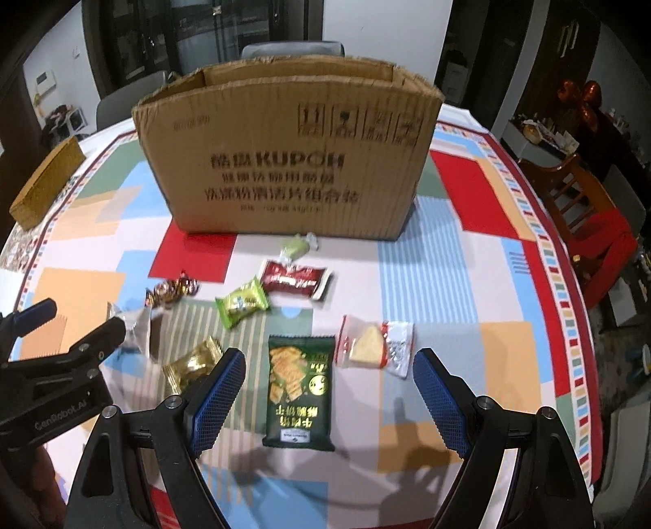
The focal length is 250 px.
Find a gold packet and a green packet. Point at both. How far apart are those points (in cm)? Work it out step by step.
Gold packet: pixel (191, 364), depth: about 17.4 cm
Green packet: pixel (242, 305), depth: about 19.4 cm
Gap in the image plane: about 6.4 cm
Depth gap = 19.4 - 17.4 = 2.0 cm
Straight-line distance = sqrt(gap in the image plane^2 + depth gap^2) = sqrt(6.4^2 + 2.0^2) = 6.7 cm
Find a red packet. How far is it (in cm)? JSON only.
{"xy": [297, 279], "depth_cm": 20.6}
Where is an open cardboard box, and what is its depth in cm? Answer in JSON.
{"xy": [285, 163], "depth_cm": 16.9}
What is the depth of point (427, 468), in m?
0.147
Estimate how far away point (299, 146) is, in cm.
15.6
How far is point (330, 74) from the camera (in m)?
0.209
